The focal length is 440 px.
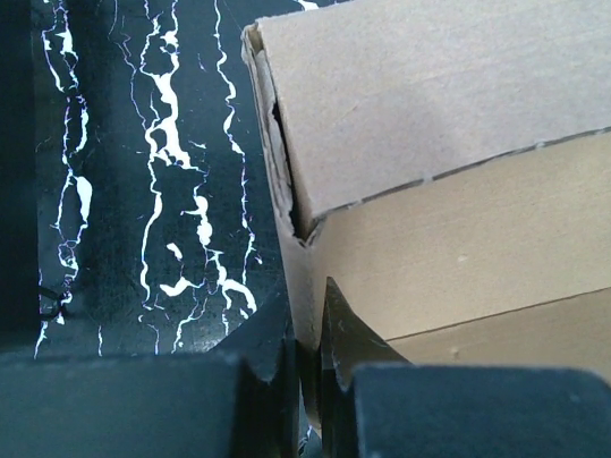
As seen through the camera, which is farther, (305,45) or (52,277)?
(52,277)

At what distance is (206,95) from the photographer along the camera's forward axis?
10.44 inches

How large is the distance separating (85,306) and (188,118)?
0.122 m

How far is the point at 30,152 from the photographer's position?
236 mm

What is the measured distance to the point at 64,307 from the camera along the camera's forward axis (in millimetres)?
248

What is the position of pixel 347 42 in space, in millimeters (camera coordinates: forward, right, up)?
(87, 8, 37)

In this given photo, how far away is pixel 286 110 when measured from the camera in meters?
0.080

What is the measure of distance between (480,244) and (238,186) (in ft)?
0.450

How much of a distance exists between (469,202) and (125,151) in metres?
0.198

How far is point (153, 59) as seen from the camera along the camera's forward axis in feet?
0.890

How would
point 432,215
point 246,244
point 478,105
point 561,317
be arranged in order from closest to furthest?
point 478,105
point 432,215
point 561,317
point 246,244

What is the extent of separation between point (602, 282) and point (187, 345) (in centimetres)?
21.1

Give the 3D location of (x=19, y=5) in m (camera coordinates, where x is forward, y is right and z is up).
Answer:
(0.248, -0.159, 0.125)

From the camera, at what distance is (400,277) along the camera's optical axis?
0.605 ft

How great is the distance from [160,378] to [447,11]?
0.087m

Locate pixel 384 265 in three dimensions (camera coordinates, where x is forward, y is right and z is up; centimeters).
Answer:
(17.9, 3.2, -1.5)

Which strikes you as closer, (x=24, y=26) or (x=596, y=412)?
(x=596, y=412)

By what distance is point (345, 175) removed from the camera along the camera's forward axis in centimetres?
7.2

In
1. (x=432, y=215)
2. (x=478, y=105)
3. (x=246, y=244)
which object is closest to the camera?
(x=478, y=105)

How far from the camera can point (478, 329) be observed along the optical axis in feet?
0.692

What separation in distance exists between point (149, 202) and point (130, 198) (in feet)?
0.036

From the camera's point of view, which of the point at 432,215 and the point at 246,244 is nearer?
the point at 432,215

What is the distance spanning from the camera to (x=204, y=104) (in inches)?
10.40
